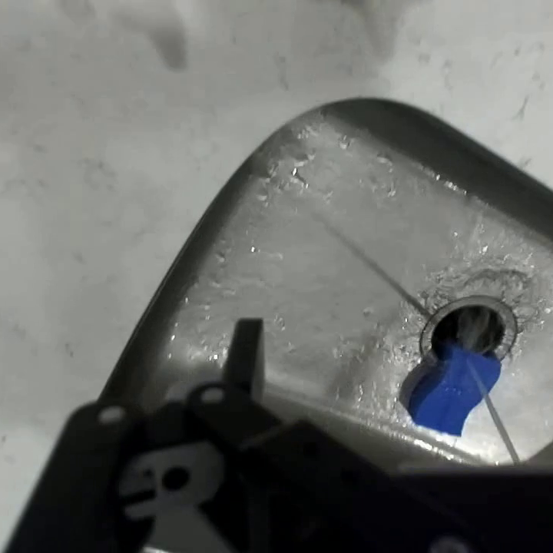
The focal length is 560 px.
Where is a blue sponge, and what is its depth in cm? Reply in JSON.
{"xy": [445, 398], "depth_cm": 68.3}
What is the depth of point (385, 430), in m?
0.715
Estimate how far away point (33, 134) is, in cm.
27.4
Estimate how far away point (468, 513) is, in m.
0.086
